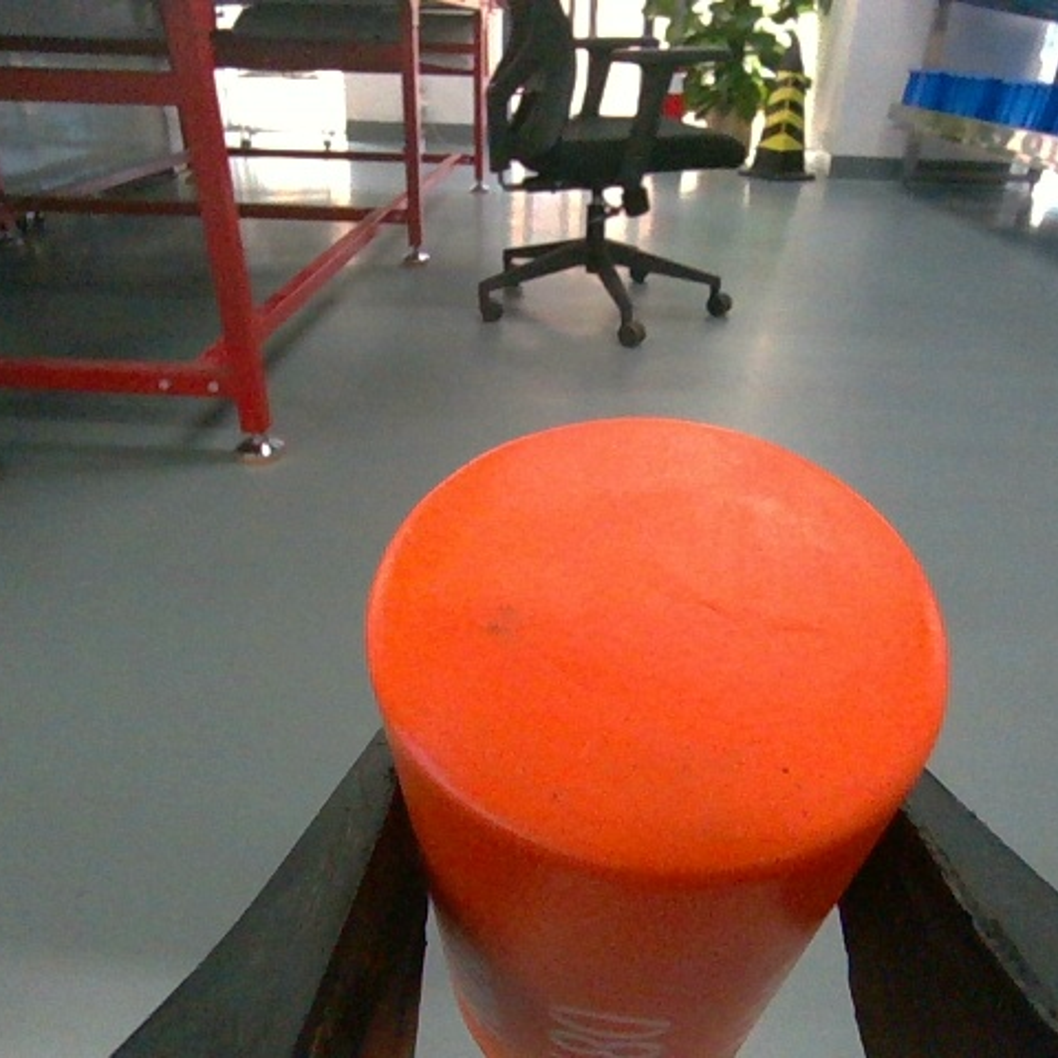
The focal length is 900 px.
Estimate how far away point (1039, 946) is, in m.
0.064
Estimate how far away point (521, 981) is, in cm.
7.9
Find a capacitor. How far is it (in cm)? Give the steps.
Position in the image: (657, 660)
Opposite edges: (405, 804), (947, 663)
Span in the image = sqrt((947 - 405)**2 + (804 - 663)**2) = 560 px
True span ~ 4.3 cm
Distance = focal length * true span / span in the image = 900 * 4.3 / 560 = 6.9 cm
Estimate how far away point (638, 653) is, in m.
0.067
